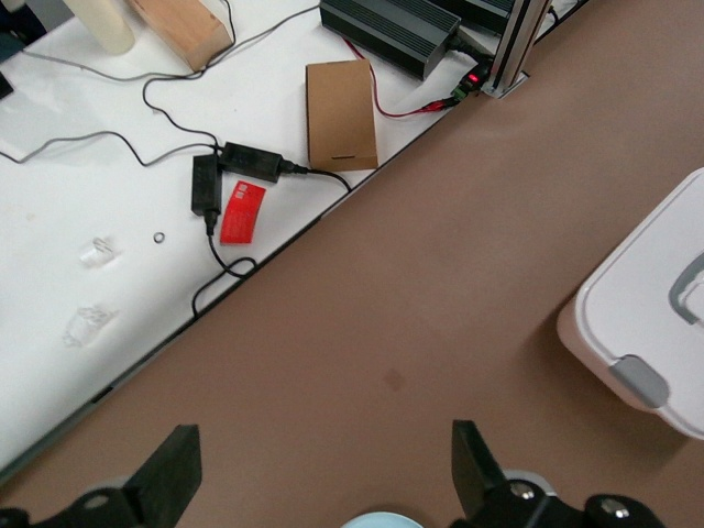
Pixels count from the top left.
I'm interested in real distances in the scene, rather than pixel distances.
Question: Distance, the spot at pixel 565,490 to the spot at pixel 297,420?
Answer: 0.405 m.

Question: So how much further back is the spot at pixel 21,55 than the spot at pixel 565,490, then?
Answer: 0.260 m.

Question: If I'm looking through this camera, how far away is the spot at pixel 255,78?
Answer: 0.823 m.

Question: What's the depth of the spot at pixel 178,208 in this frame?
Answer: 0.758 m.

Question: From this vantage point, how far off is the spot at pixel 494,502?
Answer: 0.100 m.

Question: Of the spot at pixel 297,420 and the spot at pixel 209,72, which has the smaller depth?
Answer: The spot at pixel 297,420.

